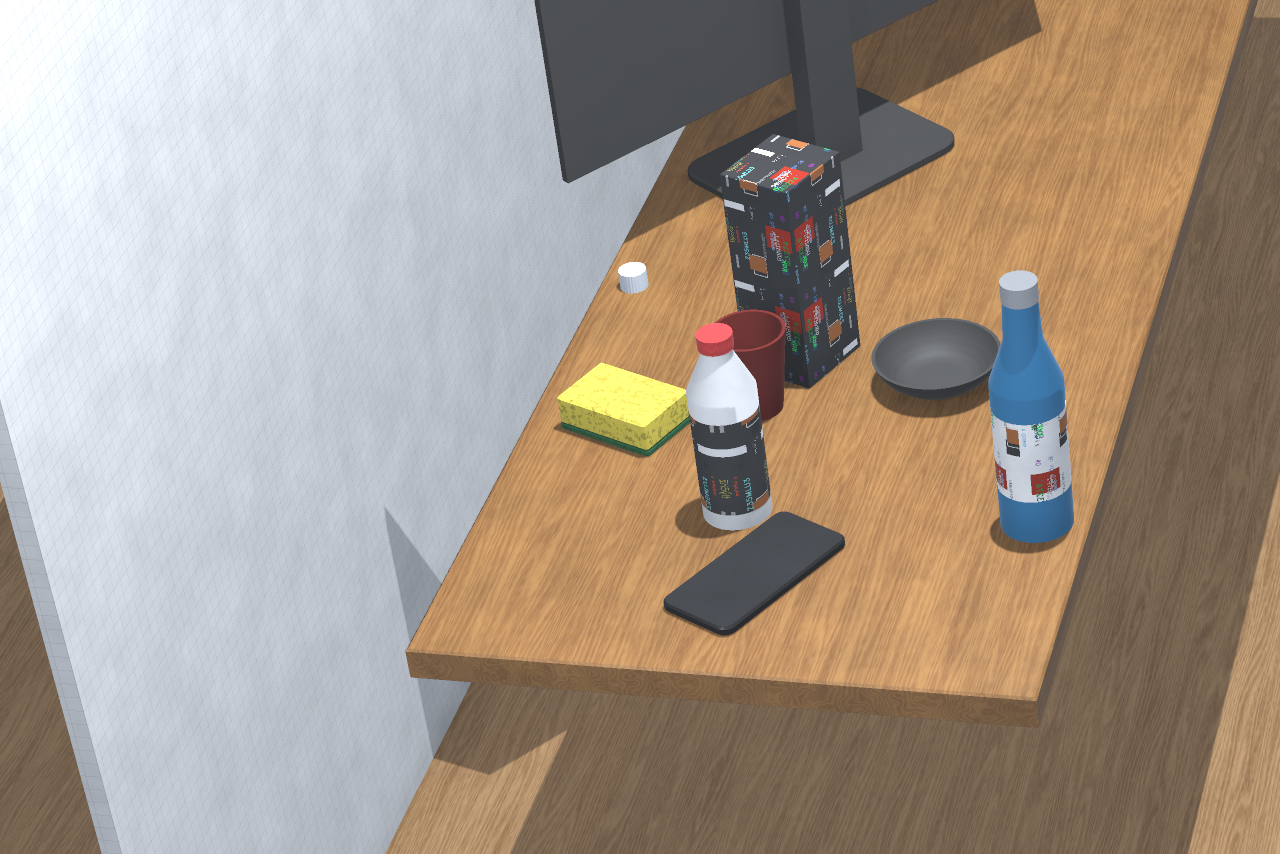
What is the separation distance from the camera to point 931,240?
3.323 meters

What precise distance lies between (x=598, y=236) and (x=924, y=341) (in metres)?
1.176

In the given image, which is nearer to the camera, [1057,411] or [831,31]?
[1057,411]

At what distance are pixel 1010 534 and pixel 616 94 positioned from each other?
24.07 inches

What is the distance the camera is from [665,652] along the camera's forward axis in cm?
285.6

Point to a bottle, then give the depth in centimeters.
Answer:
[727, 434], 292.8 centimeters

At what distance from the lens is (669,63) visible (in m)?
3.295

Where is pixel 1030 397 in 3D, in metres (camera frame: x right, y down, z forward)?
(0.307, -0.023, 2.837)

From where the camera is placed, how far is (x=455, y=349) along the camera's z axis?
3839 mm

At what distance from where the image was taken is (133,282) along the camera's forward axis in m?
3.076

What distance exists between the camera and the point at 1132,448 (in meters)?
4.154

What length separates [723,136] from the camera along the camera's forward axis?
139.09 inches

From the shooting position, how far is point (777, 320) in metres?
3.097

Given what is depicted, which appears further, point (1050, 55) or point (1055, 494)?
point (1050, 55)

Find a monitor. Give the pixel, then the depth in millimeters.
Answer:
[715, 61], 3330 millimeters

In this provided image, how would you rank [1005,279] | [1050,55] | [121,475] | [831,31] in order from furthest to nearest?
1. [1050,55]
2. [831,31]
3. [121,475]
4. [1005,279]

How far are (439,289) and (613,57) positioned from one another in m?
0.594

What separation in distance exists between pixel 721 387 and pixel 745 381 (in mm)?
22

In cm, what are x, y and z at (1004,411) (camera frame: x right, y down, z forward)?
(28.8, -1.2, 285.3)
